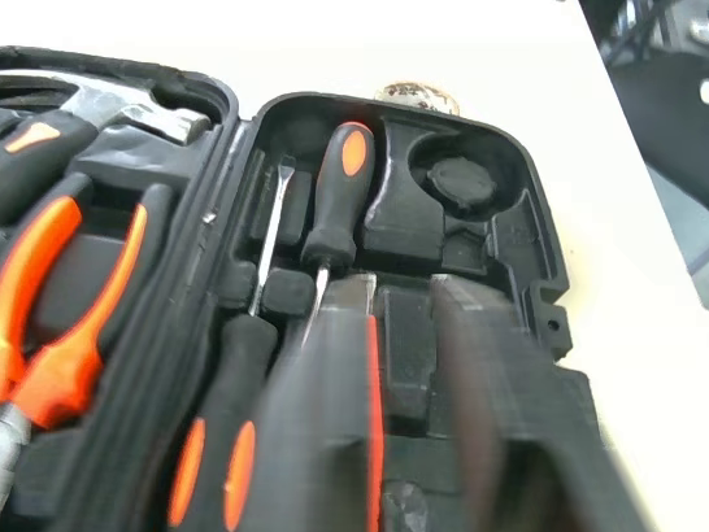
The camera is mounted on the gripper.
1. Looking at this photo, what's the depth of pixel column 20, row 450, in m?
0.141
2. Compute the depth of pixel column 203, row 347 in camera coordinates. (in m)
0.171
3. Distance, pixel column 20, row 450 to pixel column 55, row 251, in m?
0.079
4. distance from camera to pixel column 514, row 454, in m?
0.068
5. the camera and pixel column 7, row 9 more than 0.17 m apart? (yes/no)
Yes
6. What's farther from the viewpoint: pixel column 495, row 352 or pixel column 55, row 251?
pixel column 55, row 251
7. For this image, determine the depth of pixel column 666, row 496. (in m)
0.183
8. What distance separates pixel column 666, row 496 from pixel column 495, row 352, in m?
0.156
